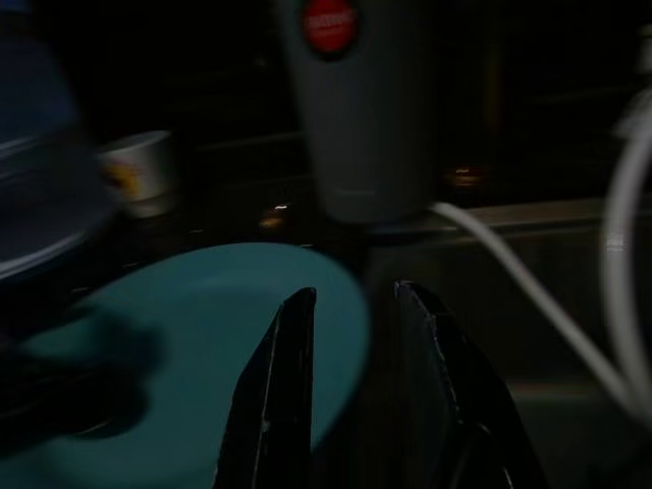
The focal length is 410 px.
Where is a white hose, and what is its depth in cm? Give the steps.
Location: (598, 362)
Edge pixels: (445, 202), (638, 402)
Size in the image = sqrt((638 - 445)^2 + (402 - 202)^2) = 278 px
True size: about 20.6 cm
Depth = focal length * true size / size in the image = 410 * 20.6 / 278 = 30.4 cm
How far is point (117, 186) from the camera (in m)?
0.451
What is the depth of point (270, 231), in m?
0.383
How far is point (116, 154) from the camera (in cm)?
43.2
